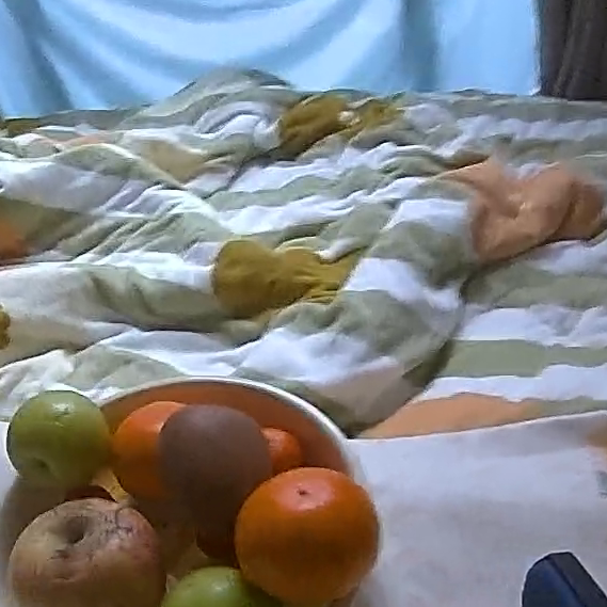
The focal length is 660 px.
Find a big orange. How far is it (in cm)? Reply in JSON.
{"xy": [306, 534], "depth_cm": 24.8}
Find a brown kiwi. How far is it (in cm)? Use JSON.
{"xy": [213, 462], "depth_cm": 28.8}
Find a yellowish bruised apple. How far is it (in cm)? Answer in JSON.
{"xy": [86, 572], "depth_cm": 25.7}
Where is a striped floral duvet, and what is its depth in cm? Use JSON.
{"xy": [252, 245], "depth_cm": 77.0}
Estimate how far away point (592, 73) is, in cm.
108.8
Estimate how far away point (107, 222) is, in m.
0.93
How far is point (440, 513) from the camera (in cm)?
32.4
